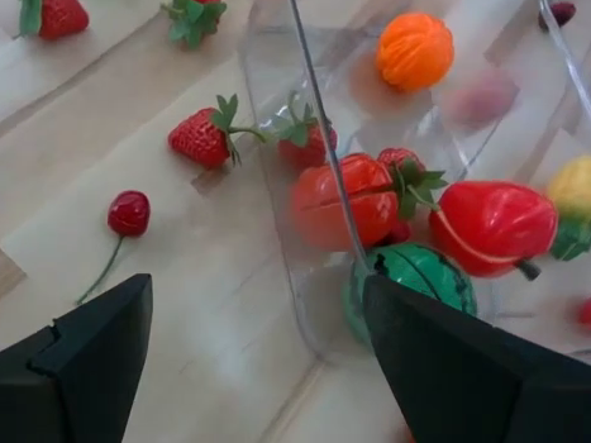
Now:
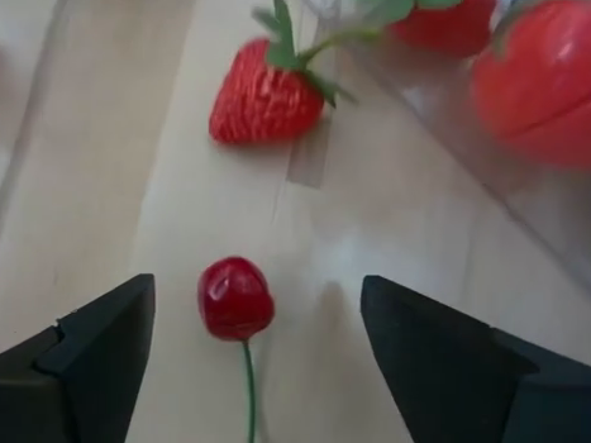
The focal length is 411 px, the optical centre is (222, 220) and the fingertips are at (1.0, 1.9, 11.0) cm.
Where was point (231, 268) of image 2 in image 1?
[137, 196]
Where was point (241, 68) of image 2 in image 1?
[198, 116]
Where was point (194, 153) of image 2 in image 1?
[154, 142]
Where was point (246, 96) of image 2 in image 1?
[193, 128]
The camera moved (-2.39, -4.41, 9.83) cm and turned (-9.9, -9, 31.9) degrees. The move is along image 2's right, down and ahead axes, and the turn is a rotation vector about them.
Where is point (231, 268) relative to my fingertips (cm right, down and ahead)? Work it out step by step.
Match in image 1: (137, 196)
Lens distortion: small
Corrected for the turn = (137, 196) rotated by (9.9, 9, -31.9) degrees = (180, 160)
Disparity in y = 160 − 268 = -108 px
Pixels from centre = 160 − 220 = -60 px
Depth = (focal length × move down − pixels from centre × move ahead) ÷ disparity = (411 × (-4.41) − (-60) × 9.83) ÷ (-108) = (-1812.51 − (-589.8)) ÷ (-108) = -1222.71 ÷ (-108) = 11.3 cm
Right of the camera = (x − centre x) × depth ÷ focal length = (231 − 222) × 11.3 ÷ 411 = 0.2 cm
Down from the camera = (y − centre y) × depth ÷ focal length = (268 − 220) × 11.3 ÷ 411 = 1.3 cm
Offset = (right, down, depth) − fingertips = (0.2, 1.3, 11.3) − (1.0, 1.9, 11.0) = (-0.8, -0.6, 0.3) cm
Between the fingers? maybe
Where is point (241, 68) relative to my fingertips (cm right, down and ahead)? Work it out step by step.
Match in image 1: (198, 116)
Lens distortion: small
Corrected for the turn = (198, 116) rotated by (9.9, 9, -31.9) degrees = (186, 54)
Disparity in x = 186 − 241 = -55 px
Pixels from centre = 186 − 222 = -36 px
Depth = (focal length × move right − pixels from centre × move ahead) ÷ disparity = (411 × (-2.39) − (-36) × 9.83) ÷ (-55) = (-982.29 − (-353.88)) ÷ (-55) = -628.41 ÷ (-55) = 11.4 cm
Right of the camera = (x − centre x) × depth ÷ focal length = (241 − 222) × 11.4 ÷ 411 = 0.5 cm
Down from the camera = (y − centre y) × depth ÷ focal length = (68 − 220) × 11.4 ÷ 411 = -4.2 cm
Offset = (right, down, depth) − fingertips = (0.5, -4.2, 11.4) − (1.0, 1.9, 11.0) = (-0.5, -6.1, 0.4) cm
Between the fingers? no
